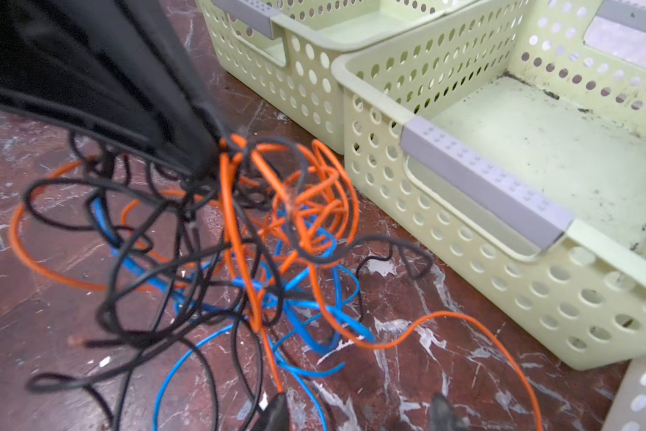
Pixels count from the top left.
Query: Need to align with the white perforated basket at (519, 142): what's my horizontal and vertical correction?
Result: The sideways and vertical offset from the gripper's axis to the white perforated basket at (519, 142) is 5.9 inches to the right and 1.8 inches up.
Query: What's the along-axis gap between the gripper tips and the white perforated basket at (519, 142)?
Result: Along the tool axis, the white perforated basket at (519, 142) sits beyond the tool tip by 8.6 inches.
